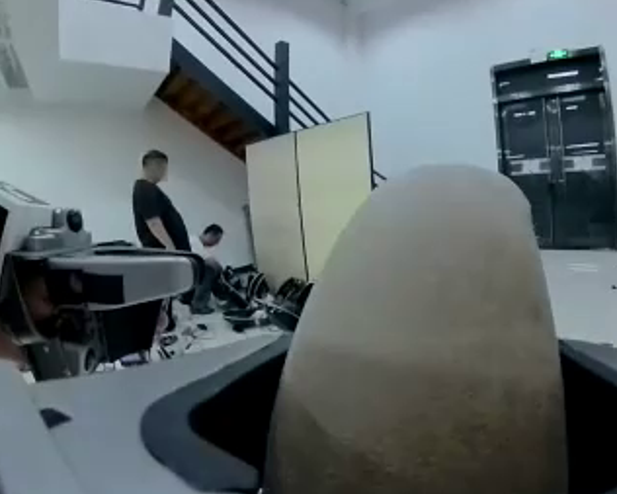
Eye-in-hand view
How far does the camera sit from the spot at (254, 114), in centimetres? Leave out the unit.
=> 372.2
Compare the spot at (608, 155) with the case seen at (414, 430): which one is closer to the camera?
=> case seen at (414, 430)
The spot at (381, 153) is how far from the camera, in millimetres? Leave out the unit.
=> 5730
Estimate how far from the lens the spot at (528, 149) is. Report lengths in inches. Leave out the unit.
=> 145.1
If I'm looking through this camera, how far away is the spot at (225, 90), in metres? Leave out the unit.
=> 3.437
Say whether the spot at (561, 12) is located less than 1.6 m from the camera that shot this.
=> No.
